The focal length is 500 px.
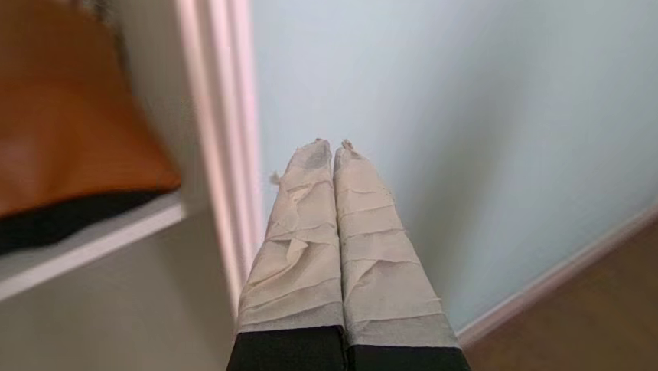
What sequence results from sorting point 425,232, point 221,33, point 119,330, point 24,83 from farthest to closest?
point 119,330 > point 425,232 > point 24,83 > point 221,33

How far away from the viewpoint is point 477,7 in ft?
0.870

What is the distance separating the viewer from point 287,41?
0.674 feet

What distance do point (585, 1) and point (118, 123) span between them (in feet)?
0.998

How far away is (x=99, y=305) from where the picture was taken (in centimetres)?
79.8

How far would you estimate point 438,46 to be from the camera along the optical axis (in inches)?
10.52

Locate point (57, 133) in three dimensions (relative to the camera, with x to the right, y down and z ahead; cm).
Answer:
(-16.7, -3.2, 29.3)

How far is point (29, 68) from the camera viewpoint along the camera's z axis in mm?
315

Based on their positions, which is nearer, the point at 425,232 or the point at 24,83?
the point at 24,83

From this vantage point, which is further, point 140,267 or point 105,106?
point 140,267

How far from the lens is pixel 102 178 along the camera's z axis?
0.303m

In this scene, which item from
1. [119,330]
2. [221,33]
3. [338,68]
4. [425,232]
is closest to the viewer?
[221,33]

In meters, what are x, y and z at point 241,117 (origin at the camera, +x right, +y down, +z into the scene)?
(-0.038, -0.029, 0.214)

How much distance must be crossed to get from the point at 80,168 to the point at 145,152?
0.041 m

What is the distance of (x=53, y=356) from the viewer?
734 mm

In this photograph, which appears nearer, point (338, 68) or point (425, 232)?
point (338, 68)

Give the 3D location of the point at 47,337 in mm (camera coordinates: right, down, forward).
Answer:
(-444, 241, 753)

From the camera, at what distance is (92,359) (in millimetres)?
738

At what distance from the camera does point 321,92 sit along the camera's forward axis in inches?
9.36

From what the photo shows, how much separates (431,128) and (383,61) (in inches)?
3.17

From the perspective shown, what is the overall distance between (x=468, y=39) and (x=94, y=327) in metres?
0.735

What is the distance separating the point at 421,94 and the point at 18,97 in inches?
9.80

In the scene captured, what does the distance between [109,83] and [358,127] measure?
18.1 centimetres
